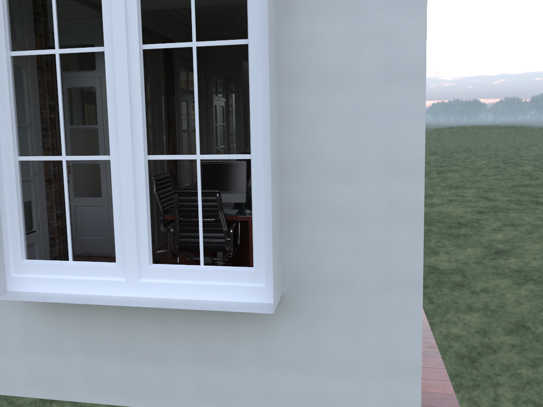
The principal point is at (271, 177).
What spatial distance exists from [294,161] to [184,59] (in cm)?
536

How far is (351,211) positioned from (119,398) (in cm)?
170

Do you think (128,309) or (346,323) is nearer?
(346,323)

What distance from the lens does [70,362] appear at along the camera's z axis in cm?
270

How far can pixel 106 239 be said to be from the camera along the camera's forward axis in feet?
18.9

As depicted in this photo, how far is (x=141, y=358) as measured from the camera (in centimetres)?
262

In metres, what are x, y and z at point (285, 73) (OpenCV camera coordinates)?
(0.07, -0.51, 2.31)

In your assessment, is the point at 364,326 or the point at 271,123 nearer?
the point at 271,123

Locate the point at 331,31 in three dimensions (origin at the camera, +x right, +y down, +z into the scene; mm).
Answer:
(288, -702, 2251)

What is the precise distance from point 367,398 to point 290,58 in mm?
1771

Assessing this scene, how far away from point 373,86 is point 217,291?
126 centimetres

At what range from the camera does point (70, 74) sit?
5.60 metres

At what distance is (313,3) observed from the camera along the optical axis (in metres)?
2.25

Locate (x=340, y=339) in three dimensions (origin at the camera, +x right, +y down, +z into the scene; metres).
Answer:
(0.35, 0.83, 2.40)

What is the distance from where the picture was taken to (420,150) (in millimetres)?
2239

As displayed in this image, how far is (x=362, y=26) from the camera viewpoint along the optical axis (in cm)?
222

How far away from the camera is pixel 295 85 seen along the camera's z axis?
7.57ft

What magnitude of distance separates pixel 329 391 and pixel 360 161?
1.21 meters

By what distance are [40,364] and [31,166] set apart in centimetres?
175

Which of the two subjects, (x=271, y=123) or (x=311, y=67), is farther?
(x=311, y=67)

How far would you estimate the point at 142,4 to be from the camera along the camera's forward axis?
474 cm

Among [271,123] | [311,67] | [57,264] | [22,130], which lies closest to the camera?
[271,123]

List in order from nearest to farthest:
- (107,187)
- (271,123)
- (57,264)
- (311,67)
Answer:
1. (271,123)
2. (311,67)
3. (57,264)
4. (107,187)
